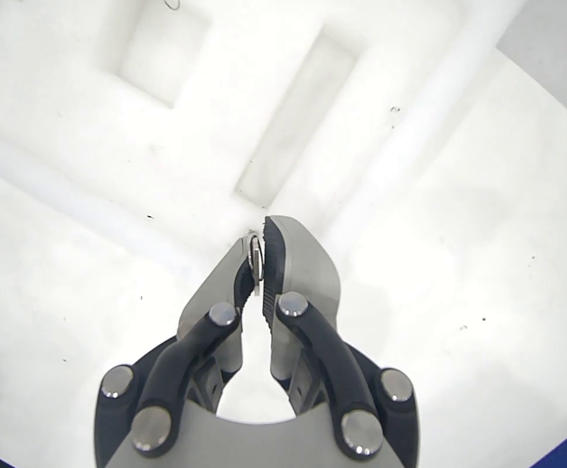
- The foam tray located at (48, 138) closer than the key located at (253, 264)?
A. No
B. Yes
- A.
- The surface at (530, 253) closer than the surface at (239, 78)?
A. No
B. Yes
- A.
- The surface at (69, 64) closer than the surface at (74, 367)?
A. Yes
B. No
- A.
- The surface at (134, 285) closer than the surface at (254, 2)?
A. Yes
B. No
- B.
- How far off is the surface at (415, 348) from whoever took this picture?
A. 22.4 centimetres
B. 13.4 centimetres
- A.
